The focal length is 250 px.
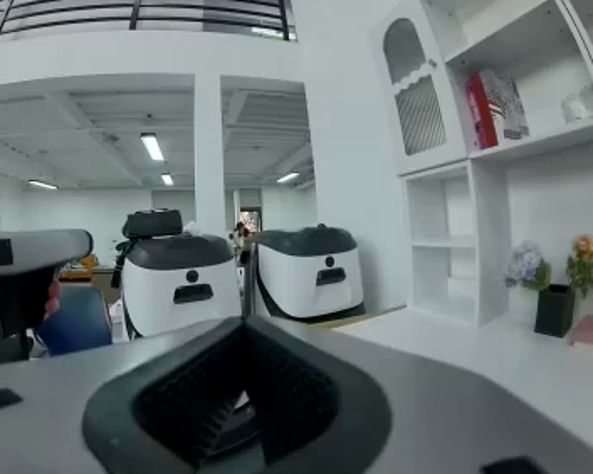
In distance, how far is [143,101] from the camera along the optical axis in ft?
7.079

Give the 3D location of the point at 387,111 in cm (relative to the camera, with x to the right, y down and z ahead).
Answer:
(37.7, -48.0, 92.0)

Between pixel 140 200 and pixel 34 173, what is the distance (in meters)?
2.336

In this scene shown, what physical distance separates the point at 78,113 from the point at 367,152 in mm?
3003

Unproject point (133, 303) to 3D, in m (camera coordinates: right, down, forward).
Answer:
(-0.641, 0.294, 0.901)

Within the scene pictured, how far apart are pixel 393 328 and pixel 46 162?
5503mm

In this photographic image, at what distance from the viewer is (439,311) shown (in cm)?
86.6

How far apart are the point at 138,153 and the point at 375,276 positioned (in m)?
3.939

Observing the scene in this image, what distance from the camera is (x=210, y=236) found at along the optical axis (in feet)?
3.744

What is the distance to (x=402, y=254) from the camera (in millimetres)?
1300

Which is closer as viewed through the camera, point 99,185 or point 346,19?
point 346,19

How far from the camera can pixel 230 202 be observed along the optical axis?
535.3 centimetres

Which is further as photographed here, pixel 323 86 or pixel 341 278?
pixel 323 86

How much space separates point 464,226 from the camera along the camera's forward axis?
965 mm

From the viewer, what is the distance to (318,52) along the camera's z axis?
5.634 ft

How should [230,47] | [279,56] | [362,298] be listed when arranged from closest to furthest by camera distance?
1. [362,298]
2. [230,47]
3. [279,56]

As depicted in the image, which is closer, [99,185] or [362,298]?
[362,298]

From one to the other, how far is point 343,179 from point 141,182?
469.8cm

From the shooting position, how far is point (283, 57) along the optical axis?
1.914 m

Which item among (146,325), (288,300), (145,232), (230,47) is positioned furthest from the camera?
(230,47)

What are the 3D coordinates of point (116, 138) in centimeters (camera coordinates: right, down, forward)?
(-247.8, -129.9, 276.7)

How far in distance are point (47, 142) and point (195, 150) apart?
3.060 m

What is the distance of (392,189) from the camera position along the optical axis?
130.2 cm
